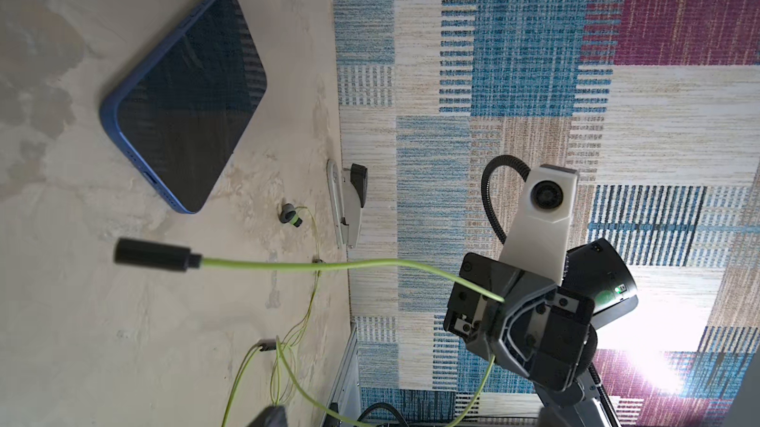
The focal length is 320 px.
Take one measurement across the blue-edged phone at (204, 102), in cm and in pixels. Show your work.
Physical size ≈ 7.8 cm
Endpoints: (152, 51), (240, 137)
Size in pixels = √((240 - 152)² + (137 - 51)²) = 123 px
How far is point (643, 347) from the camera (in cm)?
70.0
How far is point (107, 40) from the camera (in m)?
0.14
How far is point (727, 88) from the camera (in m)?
0.55
